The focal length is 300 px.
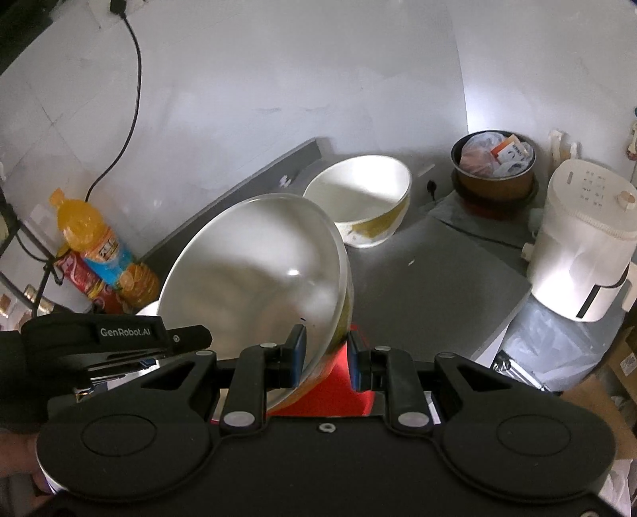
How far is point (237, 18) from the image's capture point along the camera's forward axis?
1.206 feet

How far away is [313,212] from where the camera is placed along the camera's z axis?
0.525ft

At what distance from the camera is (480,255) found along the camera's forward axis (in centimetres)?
32.4

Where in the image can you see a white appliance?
(581, 247)

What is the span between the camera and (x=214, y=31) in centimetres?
36.4

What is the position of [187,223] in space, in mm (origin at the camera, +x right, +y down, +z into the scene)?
(-268, -74, 527)

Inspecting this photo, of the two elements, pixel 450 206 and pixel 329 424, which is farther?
pixel 450 206

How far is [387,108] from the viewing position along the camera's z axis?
0.63 m

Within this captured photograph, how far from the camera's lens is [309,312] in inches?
7.15

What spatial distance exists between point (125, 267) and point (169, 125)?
10.07 inches

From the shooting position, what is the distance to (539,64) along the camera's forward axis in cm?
44.4

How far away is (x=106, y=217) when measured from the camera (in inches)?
17.04

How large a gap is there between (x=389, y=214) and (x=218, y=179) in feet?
1.17

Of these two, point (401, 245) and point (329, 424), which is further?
point (401, 245)

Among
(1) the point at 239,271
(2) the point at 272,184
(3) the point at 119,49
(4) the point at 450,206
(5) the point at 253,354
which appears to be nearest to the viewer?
(5) the point at 253,354

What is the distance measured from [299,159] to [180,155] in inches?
9.38

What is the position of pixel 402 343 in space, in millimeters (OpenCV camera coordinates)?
(80, 86, 292)

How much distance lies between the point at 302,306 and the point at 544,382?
0.69 meters
